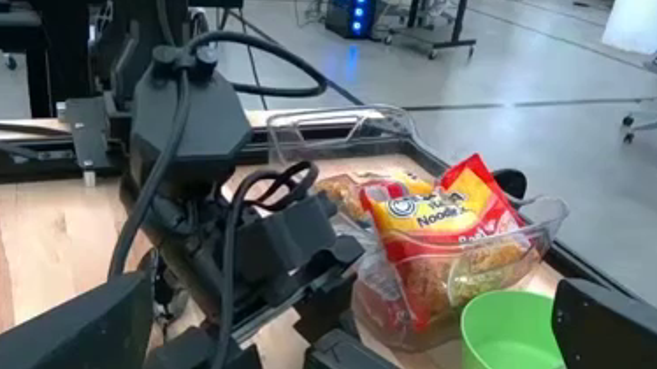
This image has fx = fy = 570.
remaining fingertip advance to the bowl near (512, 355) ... 0.280 m
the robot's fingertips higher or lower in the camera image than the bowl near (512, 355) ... Higher
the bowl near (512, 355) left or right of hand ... Right
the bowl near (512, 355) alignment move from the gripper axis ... 0.151 m to the right, 0.213 m down
